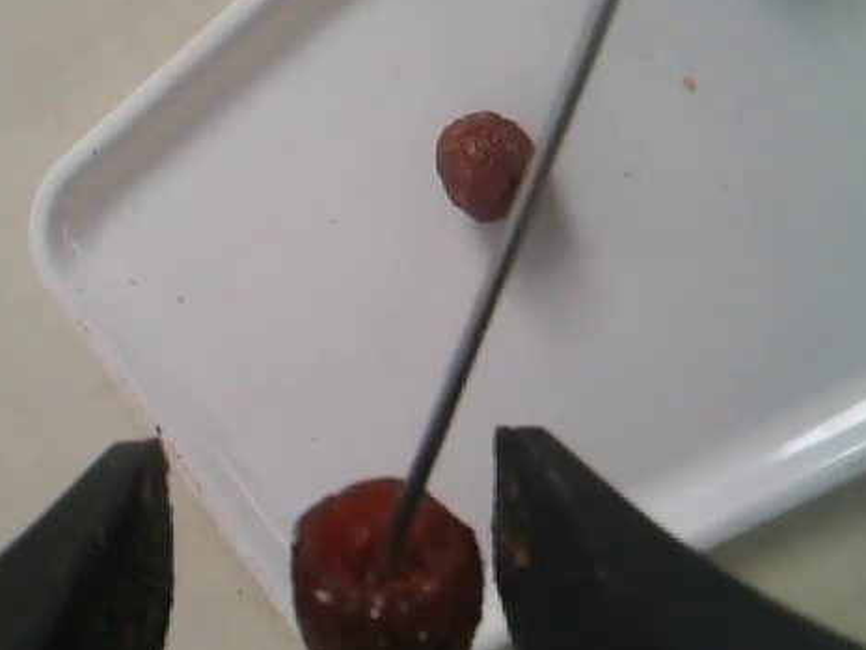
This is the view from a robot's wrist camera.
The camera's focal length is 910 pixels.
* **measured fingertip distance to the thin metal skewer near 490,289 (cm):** 14.4
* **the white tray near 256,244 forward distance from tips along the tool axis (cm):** 15.8
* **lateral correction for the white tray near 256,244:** left
